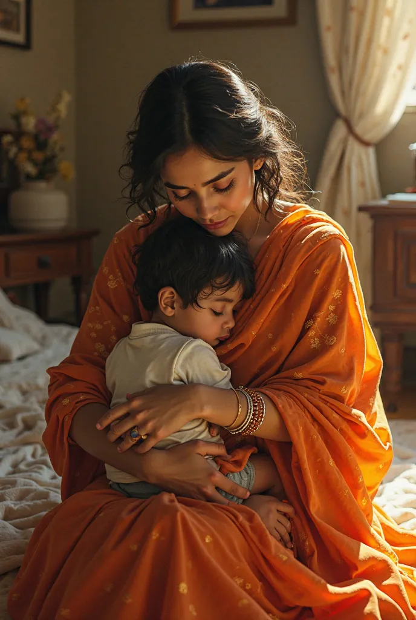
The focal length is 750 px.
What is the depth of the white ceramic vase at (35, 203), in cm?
407.4
